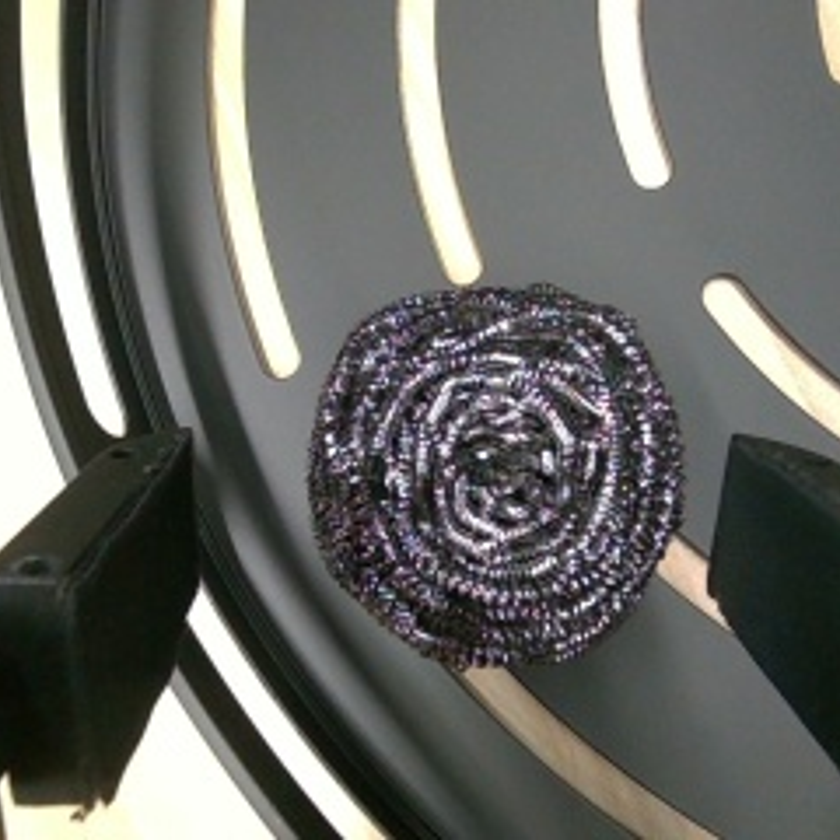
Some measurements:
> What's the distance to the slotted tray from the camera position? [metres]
0.144 m
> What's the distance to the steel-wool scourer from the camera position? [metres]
0.108 m
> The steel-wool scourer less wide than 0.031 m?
no
